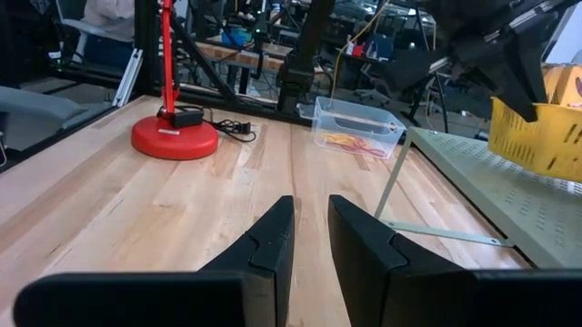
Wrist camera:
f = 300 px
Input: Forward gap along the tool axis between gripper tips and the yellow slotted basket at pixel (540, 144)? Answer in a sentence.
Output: The remaining forward travel before the fingers are even with the yellow slotted basket is 0.140 m.
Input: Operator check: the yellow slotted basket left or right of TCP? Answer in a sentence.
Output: Relative to the end effector, the yellow slotted basket falls on the right.
